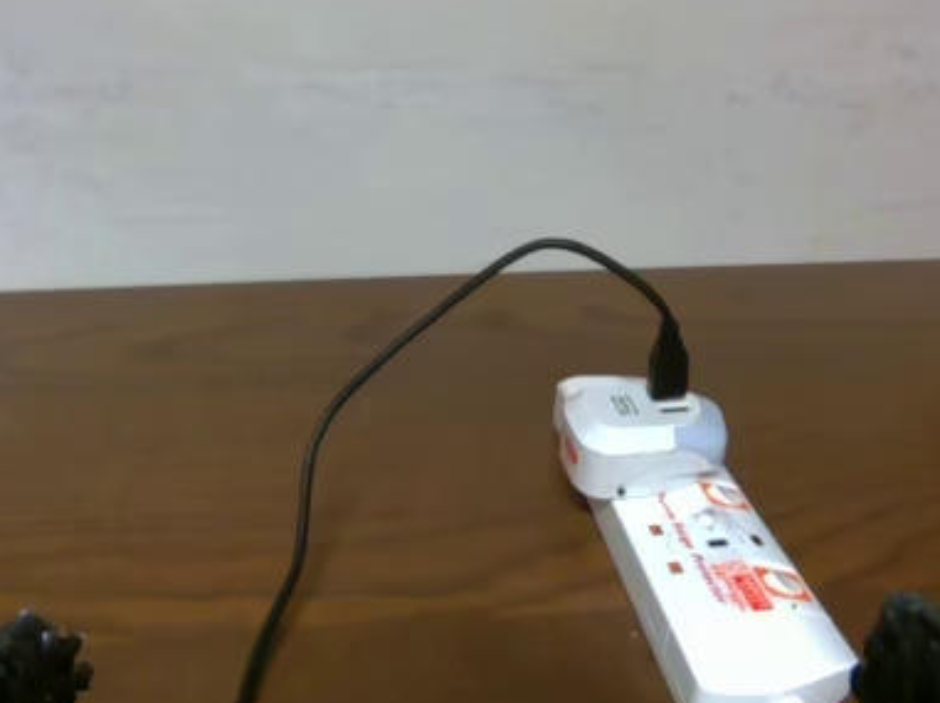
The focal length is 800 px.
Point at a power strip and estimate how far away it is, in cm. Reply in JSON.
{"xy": [753, 652], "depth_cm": 27.8}
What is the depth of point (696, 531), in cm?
32.9
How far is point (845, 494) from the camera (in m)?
0.40
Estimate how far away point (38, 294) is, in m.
0.59
